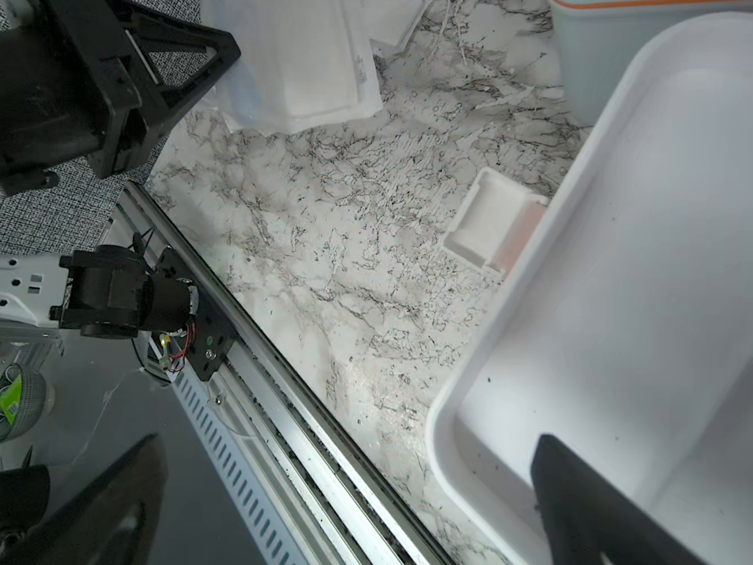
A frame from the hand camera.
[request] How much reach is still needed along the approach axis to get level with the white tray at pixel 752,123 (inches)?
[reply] Looking down the gripper's axis, the fingertips are behind the white tray at pixel 752,123 by 3.9 inches.
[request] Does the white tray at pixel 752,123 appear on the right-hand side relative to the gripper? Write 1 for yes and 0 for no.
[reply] 1
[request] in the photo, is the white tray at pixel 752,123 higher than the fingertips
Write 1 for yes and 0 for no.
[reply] 1.
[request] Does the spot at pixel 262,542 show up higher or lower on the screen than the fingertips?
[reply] In the frame, the spot at pixel 262,542 appears lower than the fingertips.
